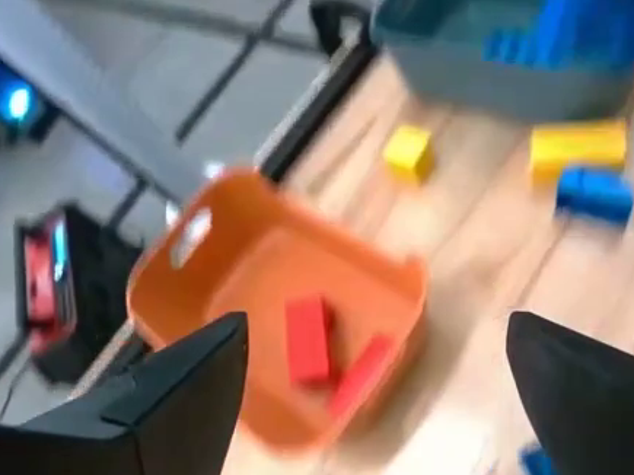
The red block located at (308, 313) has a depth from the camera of 0.34 metres.
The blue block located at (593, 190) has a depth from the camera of 0.31 metres.
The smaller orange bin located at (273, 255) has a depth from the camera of 0.42 metres.
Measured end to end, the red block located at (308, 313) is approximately 0.06 metres.
